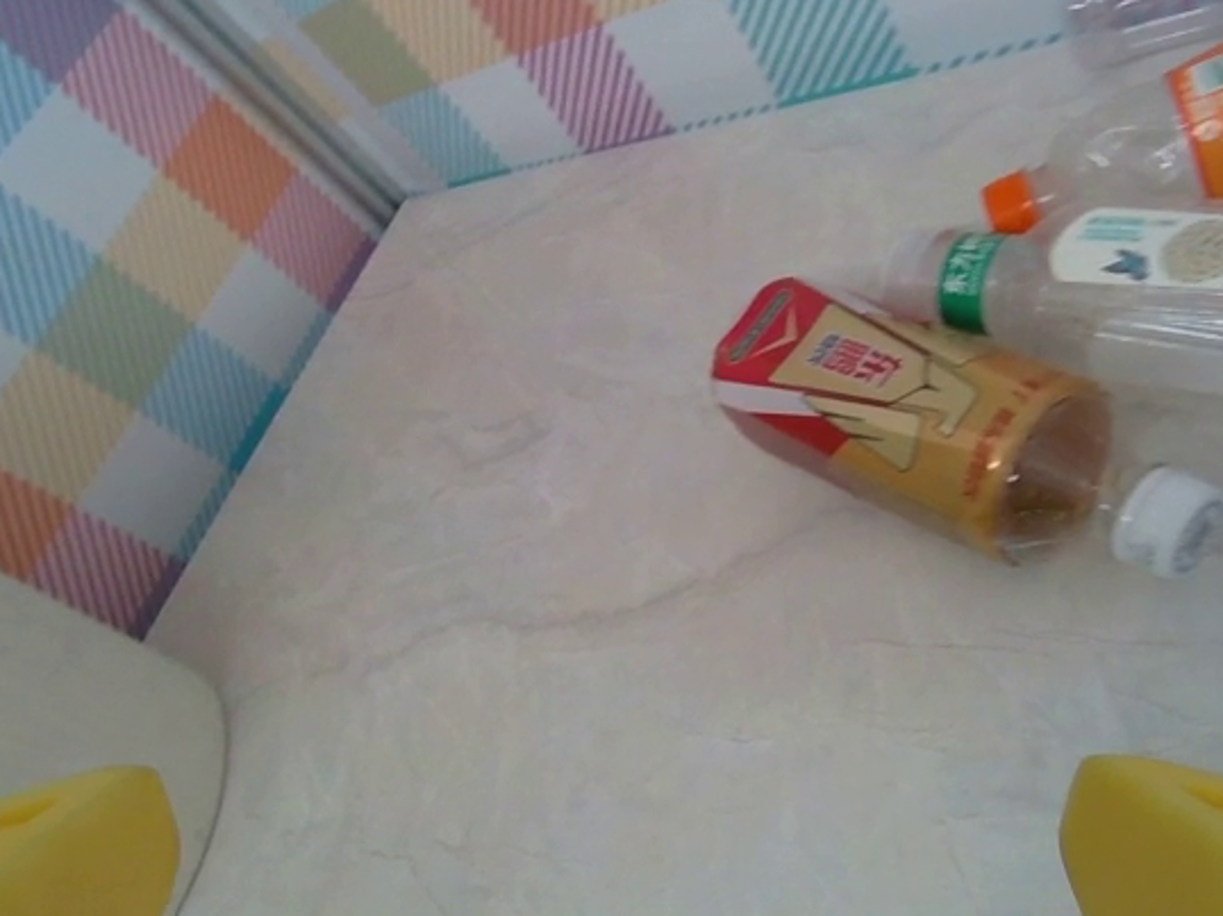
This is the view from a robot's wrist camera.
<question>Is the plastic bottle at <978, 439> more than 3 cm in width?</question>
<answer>Yep.</answer>
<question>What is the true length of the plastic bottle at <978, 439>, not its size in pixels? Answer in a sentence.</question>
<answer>In real life, the plastic bottle at <978, 439> is about 18.2 cm long.</answer>
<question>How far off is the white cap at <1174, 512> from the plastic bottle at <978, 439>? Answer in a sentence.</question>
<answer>Taking depth into account, the plastic bottle at <978, 439> and the white cap at <1174, 512> are 5.6 cm apart.</answer>
